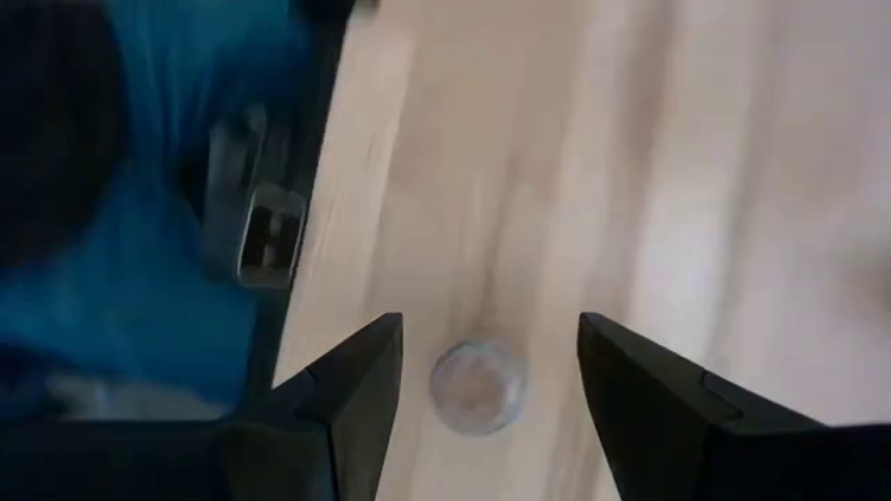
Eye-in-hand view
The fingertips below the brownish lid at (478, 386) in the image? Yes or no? No.
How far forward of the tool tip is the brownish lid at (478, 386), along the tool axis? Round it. That'd be 5 cm.
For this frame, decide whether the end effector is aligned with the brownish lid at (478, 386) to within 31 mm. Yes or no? no
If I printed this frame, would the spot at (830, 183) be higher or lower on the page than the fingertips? The spot at (830, 183) is higher in the frame.
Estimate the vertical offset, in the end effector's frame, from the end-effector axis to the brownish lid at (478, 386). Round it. It's 6 cm down in the gripper's frame.
